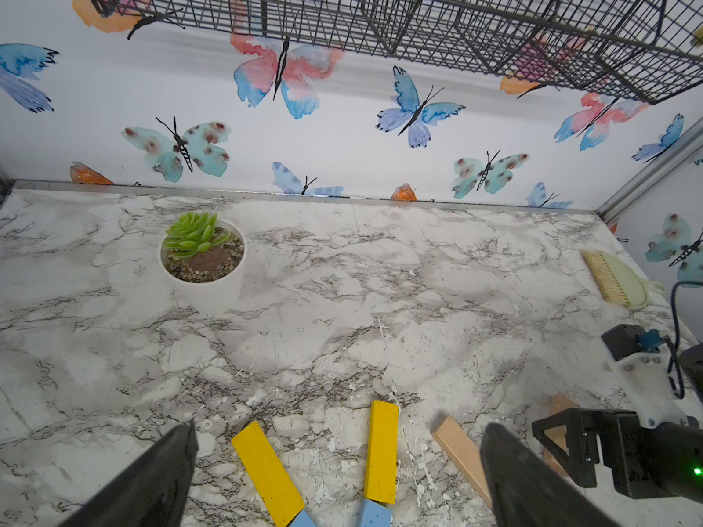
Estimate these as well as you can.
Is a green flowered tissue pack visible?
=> no
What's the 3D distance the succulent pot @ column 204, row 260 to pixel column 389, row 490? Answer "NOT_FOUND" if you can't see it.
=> They're about 29.8cm apart.
